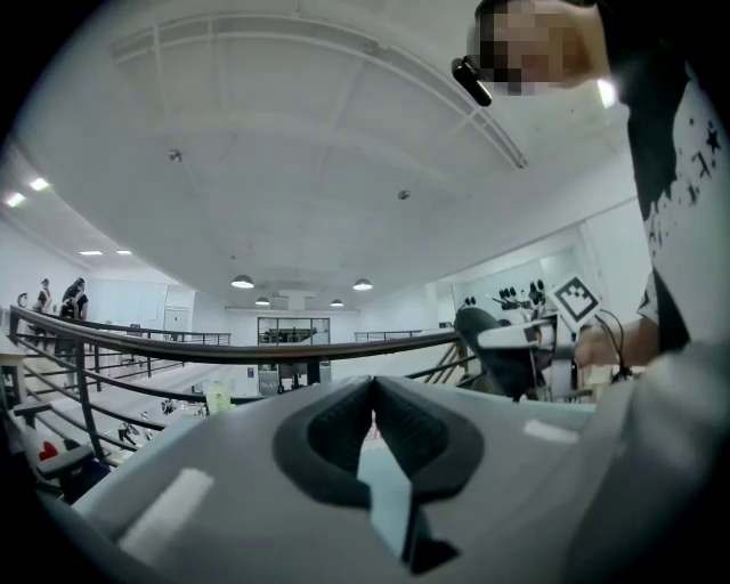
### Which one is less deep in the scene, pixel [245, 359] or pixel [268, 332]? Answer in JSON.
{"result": "pixel [245, 359]"}

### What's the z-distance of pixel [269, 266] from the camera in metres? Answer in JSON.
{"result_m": 5.29}

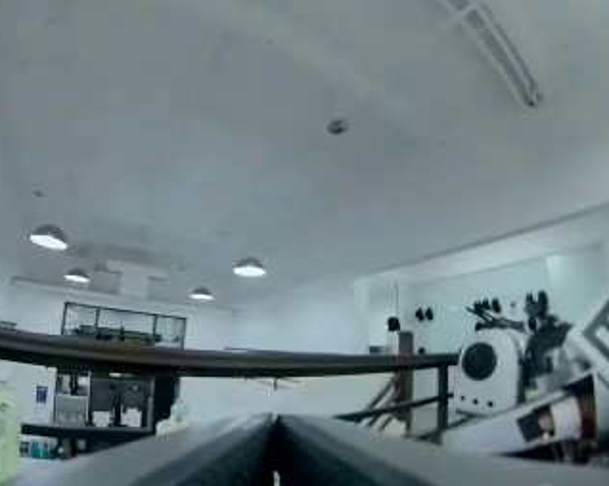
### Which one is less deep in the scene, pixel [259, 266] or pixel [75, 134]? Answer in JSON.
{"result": "pixel [75, 134]"}

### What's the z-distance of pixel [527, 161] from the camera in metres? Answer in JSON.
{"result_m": 2.87}

